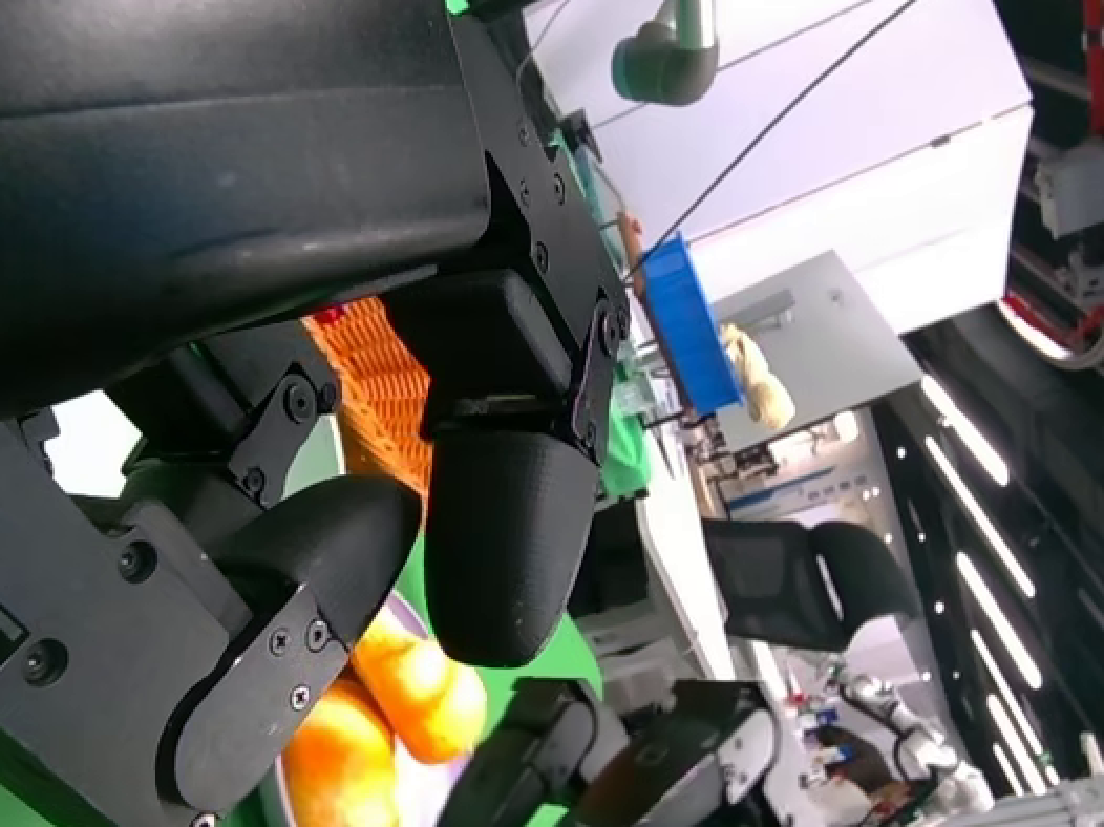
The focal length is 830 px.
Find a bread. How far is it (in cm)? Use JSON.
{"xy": [349, 771], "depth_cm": 37.3}
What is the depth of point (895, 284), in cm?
231.9
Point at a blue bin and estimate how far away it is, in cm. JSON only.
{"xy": [685, 343], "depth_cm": 117.8}
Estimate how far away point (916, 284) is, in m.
2.333
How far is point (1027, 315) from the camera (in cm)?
477.9
